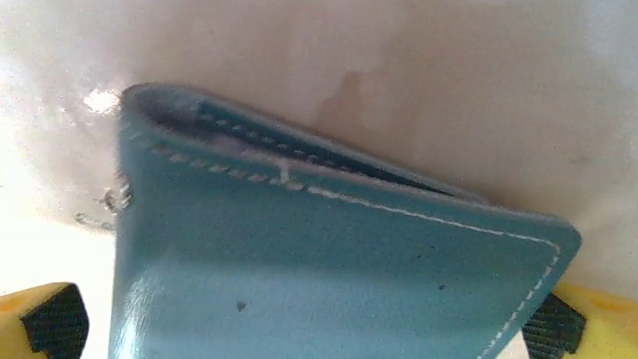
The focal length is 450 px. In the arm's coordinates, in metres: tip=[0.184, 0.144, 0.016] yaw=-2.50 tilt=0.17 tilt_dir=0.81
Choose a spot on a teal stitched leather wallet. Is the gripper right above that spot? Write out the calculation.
Teal stitched leather wallet: at (325, 279)
Spot straight below the gripper: (306, 305)
Offset right in the picture ~ 0.004 m
Offset up in the picture ~ 0.014 m
Picture right, in the arm's axes = (cos(yaw), sin(yaw)) = (cos(-2.50), sin(-2.50)) = (-0.801, -0.598)
Picture up, in the arm's axes = (-sin(yaw), cos(yaw)) = (0.598, -0.801)
Move = offset right * picture right + offset up * picture up = 0.004 * (-0.801, -0.598) + 0.014 * (0.598, -0.801) = (0.005, -0.014) m
Goal = tip + move = (0.184, 0.144) + (0.005, -0.014) = (0.189, 0.130) m
Length of the move = sqrt(0.005**2 + (-0.014)**2) = 0.015 m
Lined up (within 0.02 m)? 0.015 < 0.02, so yes
